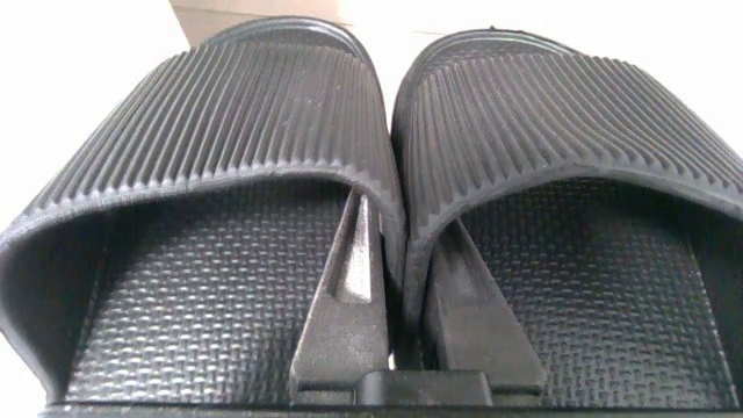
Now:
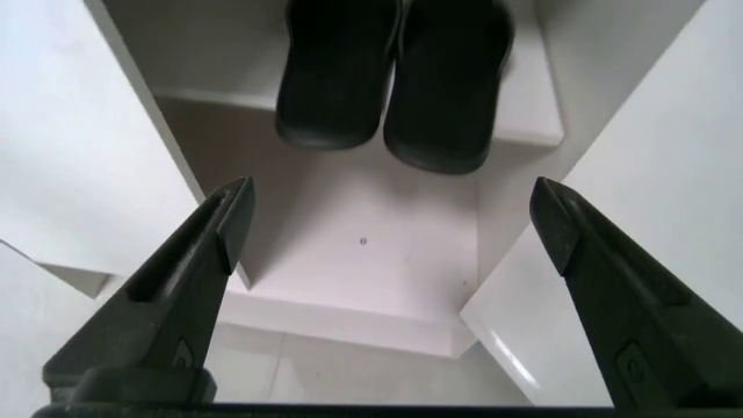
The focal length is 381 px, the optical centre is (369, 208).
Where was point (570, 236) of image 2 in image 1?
on the gripper
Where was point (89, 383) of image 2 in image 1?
on the gripper
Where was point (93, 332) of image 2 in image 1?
on the gripper
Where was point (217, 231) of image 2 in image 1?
on the gripper
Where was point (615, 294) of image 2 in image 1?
on the gripper
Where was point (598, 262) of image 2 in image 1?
on the gripper
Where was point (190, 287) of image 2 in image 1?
on the gripper
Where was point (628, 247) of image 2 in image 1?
on the gripper
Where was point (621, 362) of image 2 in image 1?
on the gripper
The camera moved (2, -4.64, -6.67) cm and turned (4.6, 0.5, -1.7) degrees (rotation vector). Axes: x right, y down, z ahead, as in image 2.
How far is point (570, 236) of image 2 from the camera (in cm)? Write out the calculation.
In image 1: it moves with the camera, so can't triangulate
Depth ≈ 10.4 cm
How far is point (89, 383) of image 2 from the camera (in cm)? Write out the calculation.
In image 1: it moves with the camera, so can't triangulate
Depth ≈ 5.9 cm
